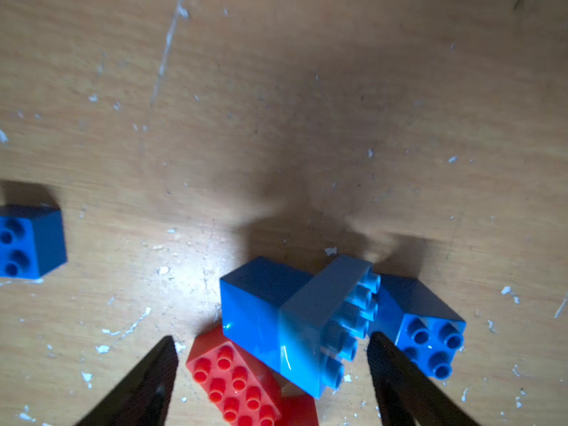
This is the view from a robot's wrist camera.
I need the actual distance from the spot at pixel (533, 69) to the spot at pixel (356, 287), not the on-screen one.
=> 5.5 inches
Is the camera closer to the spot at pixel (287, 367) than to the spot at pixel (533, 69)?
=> yes
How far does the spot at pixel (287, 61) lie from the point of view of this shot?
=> 4.7 inches
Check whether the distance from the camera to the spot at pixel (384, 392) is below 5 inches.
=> yes
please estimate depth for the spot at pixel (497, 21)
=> 4.9 inches
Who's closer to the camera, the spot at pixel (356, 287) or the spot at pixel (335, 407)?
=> the spot at pixel (356, 287)
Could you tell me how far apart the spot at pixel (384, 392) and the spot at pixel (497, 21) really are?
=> 6.5 inches
